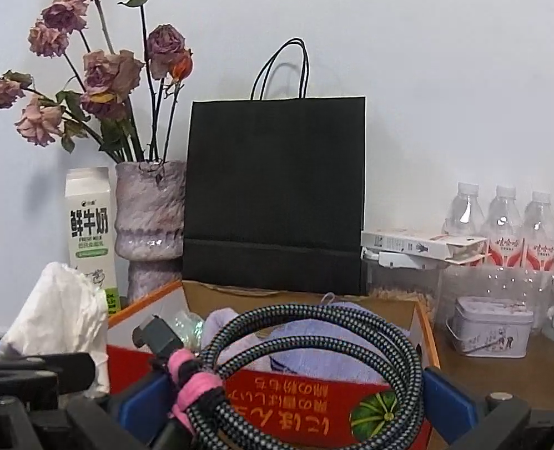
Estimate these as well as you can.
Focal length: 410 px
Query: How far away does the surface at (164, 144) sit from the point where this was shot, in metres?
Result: 0.689
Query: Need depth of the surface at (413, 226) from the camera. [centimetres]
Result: 61.8
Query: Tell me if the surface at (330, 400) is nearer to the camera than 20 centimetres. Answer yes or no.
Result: no
